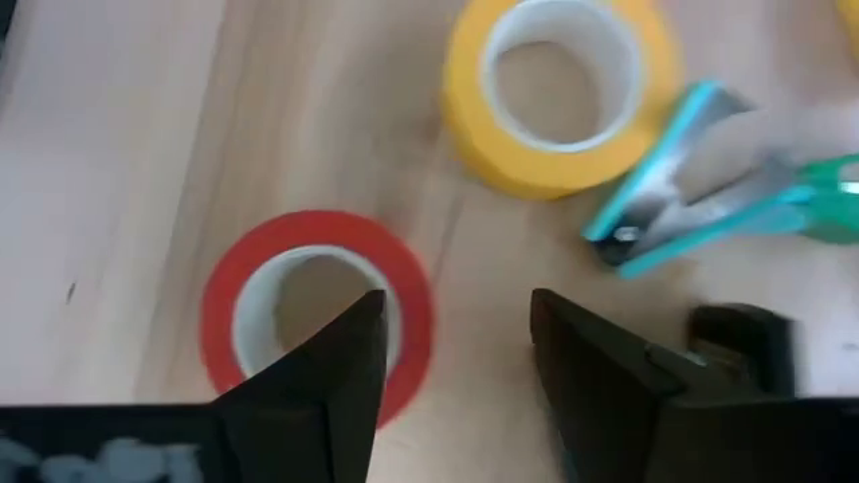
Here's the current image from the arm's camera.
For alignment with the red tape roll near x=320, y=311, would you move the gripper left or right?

left

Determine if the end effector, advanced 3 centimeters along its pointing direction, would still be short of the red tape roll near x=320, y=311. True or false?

false

